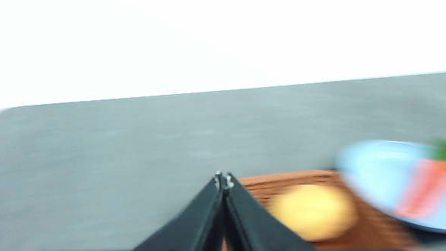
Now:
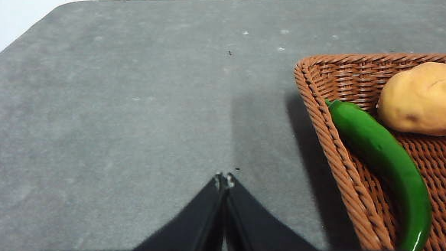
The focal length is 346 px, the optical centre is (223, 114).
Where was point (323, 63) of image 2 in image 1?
hidden
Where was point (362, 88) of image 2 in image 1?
hidden
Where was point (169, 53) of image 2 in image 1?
[90, 168]
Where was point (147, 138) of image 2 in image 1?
out of view
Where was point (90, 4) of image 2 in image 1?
[7, 112]
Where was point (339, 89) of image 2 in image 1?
hidden
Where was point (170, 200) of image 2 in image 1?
out of view
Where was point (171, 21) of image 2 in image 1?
[90, 127]
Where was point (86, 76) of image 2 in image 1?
[11, 206]
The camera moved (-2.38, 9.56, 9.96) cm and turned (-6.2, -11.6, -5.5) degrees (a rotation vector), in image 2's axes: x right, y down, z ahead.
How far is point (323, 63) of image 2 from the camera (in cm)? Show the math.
In image 1: hidden, so can't triangulate
Depth by eye ≈ 34.4 cm
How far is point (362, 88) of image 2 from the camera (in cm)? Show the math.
In image 1: hidden, so can't triangulate
Depth by eye ≈ 35.5 cm
